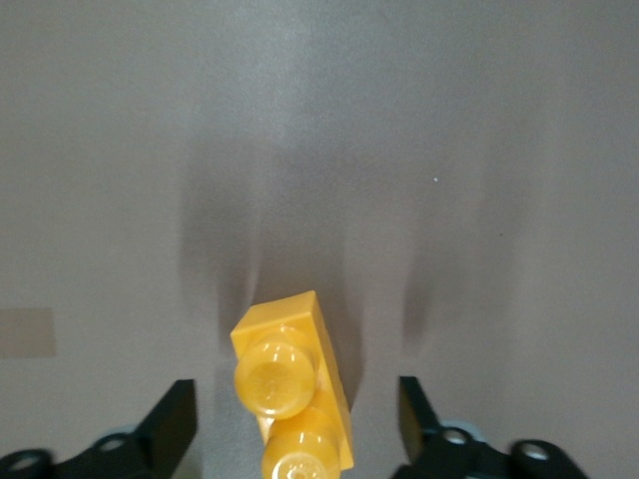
- range to the yellow block at pixel column 291, row 349 from gripper tips: 4.5 cm.
